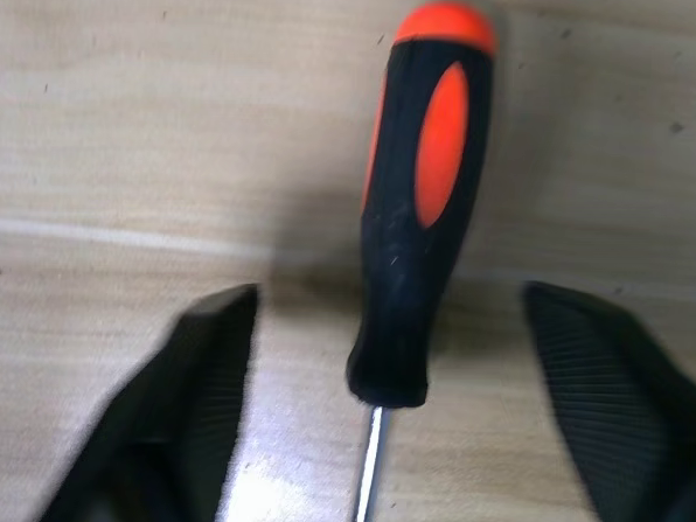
Give the depth of the spot at (69, 175) relative to the camera.
0.113 m
I'd like the distance from the camera to the spot at (305, 488).
0.116 m
The spot at (168, 201) is how far from the camera?
0.114 m
